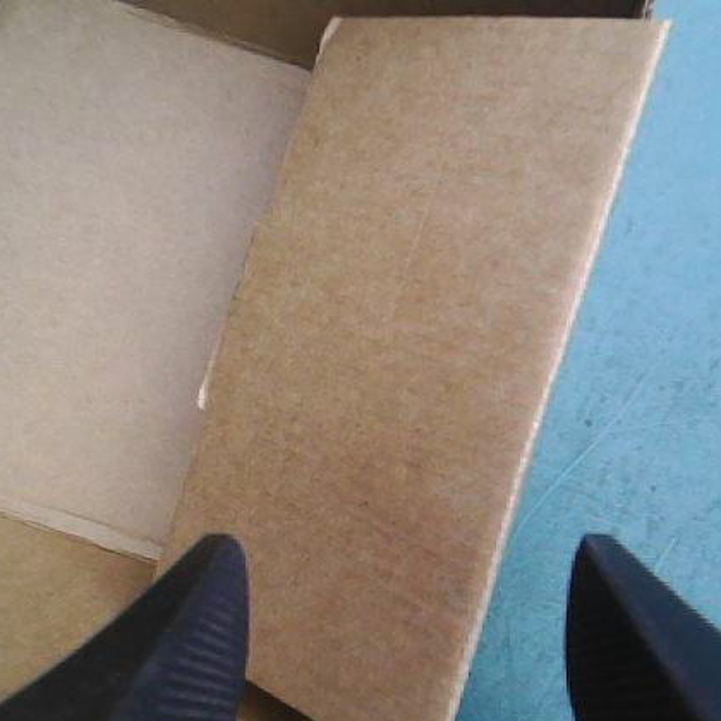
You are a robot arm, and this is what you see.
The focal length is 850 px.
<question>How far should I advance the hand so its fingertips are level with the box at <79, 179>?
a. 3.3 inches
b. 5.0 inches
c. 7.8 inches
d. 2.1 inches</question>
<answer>c</answer>
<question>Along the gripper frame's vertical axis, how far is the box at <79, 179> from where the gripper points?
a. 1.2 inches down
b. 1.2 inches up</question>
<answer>b</answer>
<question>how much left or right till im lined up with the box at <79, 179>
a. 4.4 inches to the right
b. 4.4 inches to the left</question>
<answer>b</answer>
